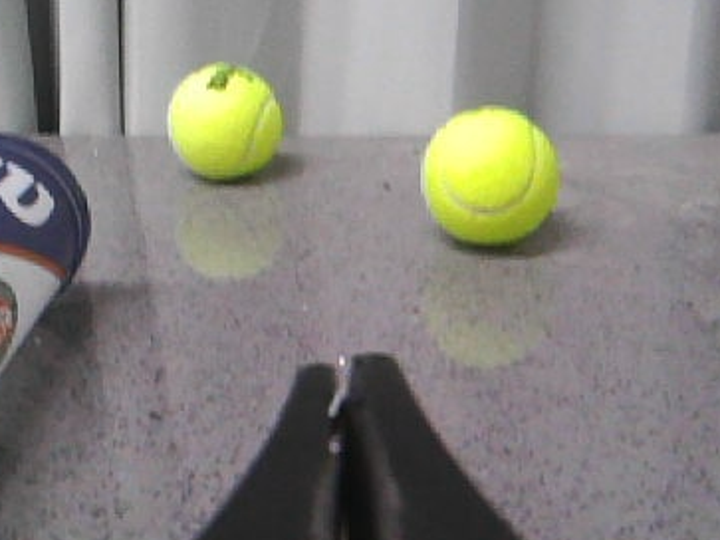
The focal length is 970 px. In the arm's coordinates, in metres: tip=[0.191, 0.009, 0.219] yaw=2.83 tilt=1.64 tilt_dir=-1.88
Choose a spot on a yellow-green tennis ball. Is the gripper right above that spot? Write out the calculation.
Yellow-green tennis ball: at (490, 163)
Where the gripper would land: below the image
Gap right in the image ≈ 0.054 m
Gap up in the image ≈ 0.331 m
Image right, in the arm's axes = (cos(yaw), sin(yaw)) = (cos(2.83), sin(2.83)) = (-0.952, 0.307)
Image up, in the arm's axes = (-sin(yaw), cos(yaw)) = (-0.307, -0.952)
Move = gap right · image right + gap up · image up = 0.054 · (-0.952, 0.307) + 0.331 · (-0.307, -0.952) = (-0.153, -0.299) m
Goal = tip + move = (0.191, 0.009) + (-0.153, -0.299) = (0.038, -0.290) m
Length of the move = √((-0.153)² + (-0.299)²) = 0.336 m
Lined up (within 0.02 m)? 0.336 ≥ 0.02, so no
